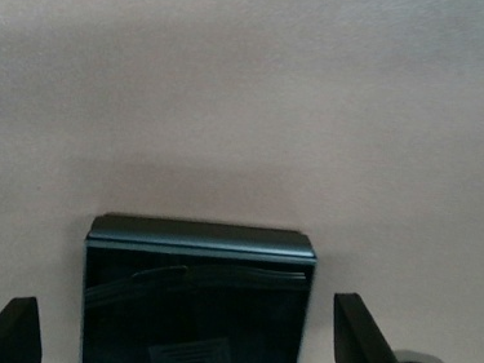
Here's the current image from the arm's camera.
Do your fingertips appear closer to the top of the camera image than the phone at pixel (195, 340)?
Yes.

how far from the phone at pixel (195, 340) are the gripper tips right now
11 mm.

